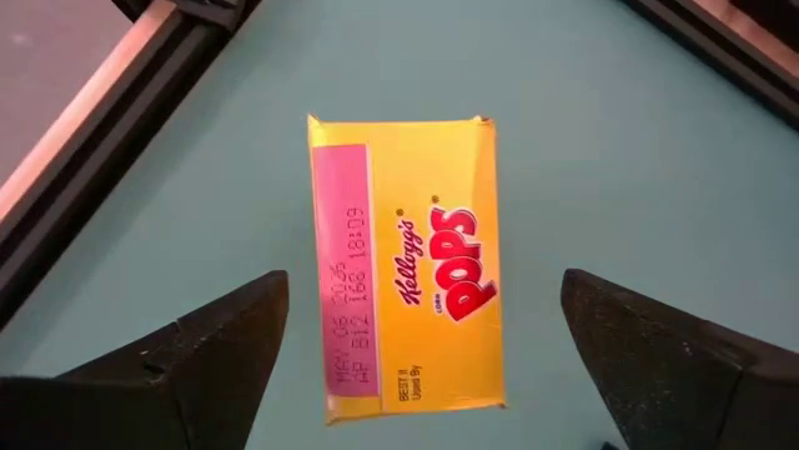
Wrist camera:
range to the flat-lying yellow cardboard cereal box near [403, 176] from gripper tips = 33 millimetres
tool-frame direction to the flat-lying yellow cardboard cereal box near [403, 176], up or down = up
